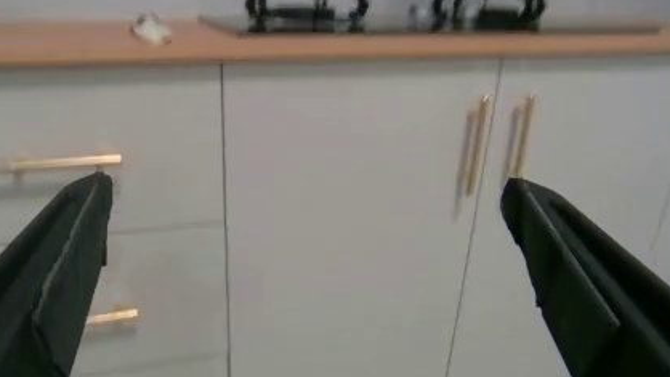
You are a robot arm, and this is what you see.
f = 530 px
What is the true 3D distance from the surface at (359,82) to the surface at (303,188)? Approximately 169 mm.
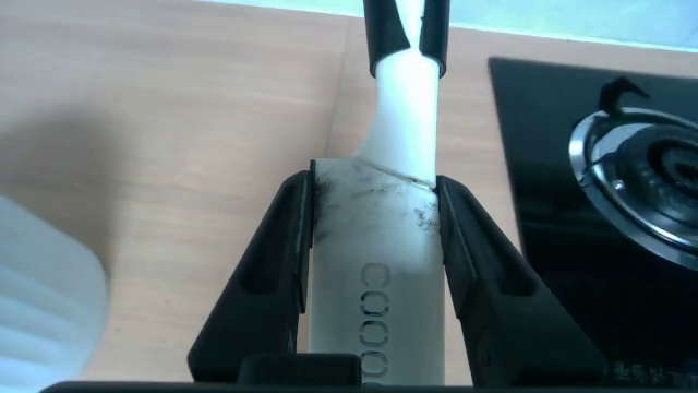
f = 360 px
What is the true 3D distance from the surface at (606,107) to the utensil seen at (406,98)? Approximately 411 mm.
